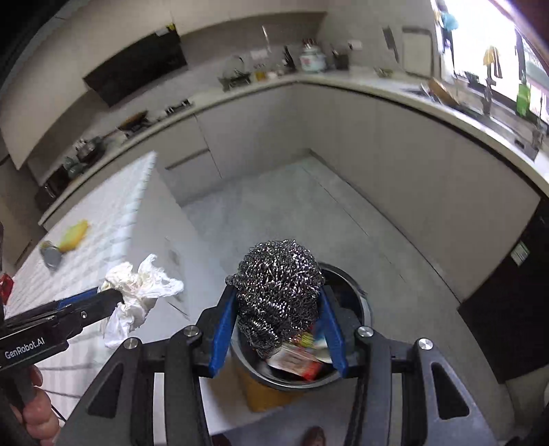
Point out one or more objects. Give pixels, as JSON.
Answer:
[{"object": "black bin", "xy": [357, 308]}]

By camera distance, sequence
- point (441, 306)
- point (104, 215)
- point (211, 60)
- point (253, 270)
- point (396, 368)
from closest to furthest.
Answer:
1. point (396, 368)
2. point (253, 270)
3. point (104, 215)
4. point (441, 306)
5. point (211, 60)

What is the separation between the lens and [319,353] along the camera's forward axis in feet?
1.204

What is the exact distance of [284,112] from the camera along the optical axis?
4.974ft

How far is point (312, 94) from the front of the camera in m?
1.245

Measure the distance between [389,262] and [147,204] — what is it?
3.673 feet

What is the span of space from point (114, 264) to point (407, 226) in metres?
1.261

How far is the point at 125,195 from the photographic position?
0.350m

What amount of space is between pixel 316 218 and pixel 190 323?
1099 mm

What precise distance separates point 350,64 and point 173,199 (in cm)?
184.9

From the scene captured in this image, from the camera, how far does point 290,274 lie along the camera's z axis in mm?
109

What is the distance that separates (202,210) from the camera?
1.697 metres

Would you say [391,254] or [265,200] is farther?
[265,200]

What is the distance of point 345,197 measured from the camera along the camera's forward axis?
4.678 ft

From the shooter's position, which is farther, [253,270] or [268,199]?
[268,199]

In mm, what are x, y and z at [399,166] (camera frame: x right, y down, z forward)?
(616, -347, 879)

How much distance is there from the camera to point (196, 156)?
5.056 ft

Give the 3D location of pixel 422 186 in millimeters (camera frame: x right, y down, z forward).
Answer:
(677, -233, 782)
